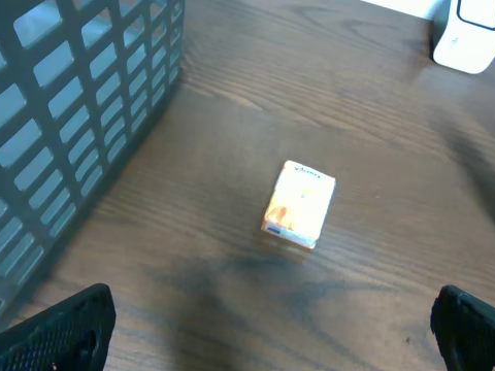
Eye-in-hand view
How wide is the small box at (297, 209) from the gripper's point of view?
0.052 m

